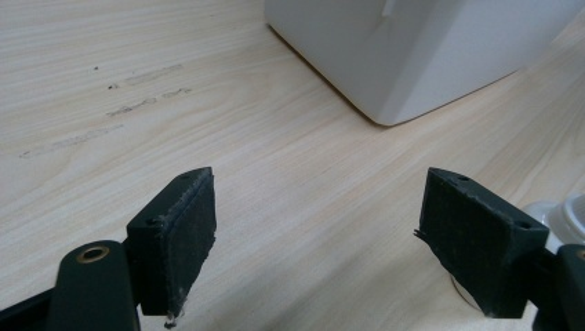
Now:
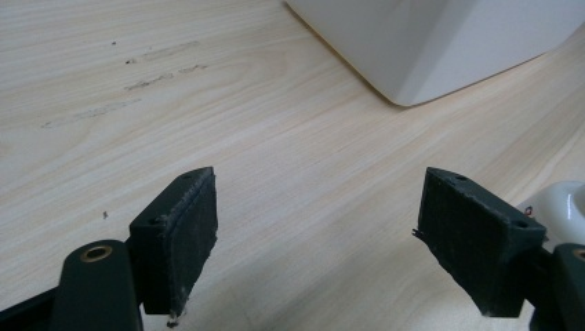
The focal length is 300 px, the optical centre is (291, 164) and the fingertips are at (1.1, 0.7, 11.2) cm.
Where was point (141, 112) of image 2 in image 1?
[124, 138]
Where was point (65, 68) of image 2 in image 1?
[45, 95]
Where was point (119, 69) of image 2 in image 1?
[101, 95]
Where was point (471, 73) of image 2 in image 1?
[449, 92]
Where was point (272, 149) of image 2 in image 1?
[257, 173]
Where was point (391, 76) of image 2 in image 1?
[373, 96]
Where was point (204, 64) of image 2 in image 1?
[188, 87]
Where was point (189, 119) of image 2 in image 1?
[173, 144]
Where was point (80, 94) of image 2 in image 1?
[61, 121]
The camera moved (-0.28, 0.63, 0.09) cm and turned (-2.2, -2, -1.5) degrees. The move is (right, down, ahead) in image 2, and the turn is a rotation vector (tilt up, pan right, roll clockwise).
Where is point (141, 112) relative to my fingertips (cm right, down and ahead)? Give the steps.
Match in image 1: (124, 138)
Lens distortion: small
Corrected for the turn = (124, 138) rotated by (2.2, 2, 1.5) degrees = (138, 123)
Disparity in y = 123 − 112 = 11 px
Pixels from centre = 123 − 164 = -41 px
Depth = (focal length × move down − pixels from centre × move ahead) ÷ disparity = (300 × 0.63 − (-41) × 0.09) ÷ 11 = (189 − (-3.69)) ÷ 11 = 192.69 ÷ 11 = 17.5 cm
Right of the camera = (x − centre x) × depth ÷ focal length = (141 − 291) × 17.5 ÷ 300 = -8.8 cm
Down from the camera = (y − centre y) × depth ÷ focal length = (112 − 164) × 17.5 ÷ 300 = -3.0 cm
Offset = (right, down, depth) − fingertips = (-8.8, -3.0, 17.5) − (1.1, 0.7, 11.2) = (-9.9, -3.7, 6.3) cm
Between the fingers? no
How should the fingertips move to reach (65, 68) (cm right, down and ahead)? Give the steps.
Match in image 1: (45, 95)
Lens distortion: small
Corrected for the turn = (45, 95) rotated by (2.2, 2, 1.5) degrees = (62, 79)
Disparity in y = 79 − 68 = 11 px
Pixels from centre = 79 − 164 = -85 px
Depth = (focal length × move down − pixels from centre × move ahead) ÷ disparity = (300 × 0.63 − (-85) × 0.09) ÷ 11 = (189 − (-7.65)) ÷ 11 = 196.65 ÷ 11 = 17.9 cm
Right of the camera = (x − centre x) × depth ÷ focal length = (65 − 291) × 17.9 ÷ 300 = -13.5 cm
Down from the camera = (y − centre y) × depth ÷ focal length = (68 − 164) × 17.9 ÷ 300 = -5.7 cm
Offset = (right, down, depth) − fingertips = (-13.5, -5.7, 17.9) − (1.1, 0.7, 11.2) = (-14.6, -6.4, 6.7) cm
Between the fingers? no
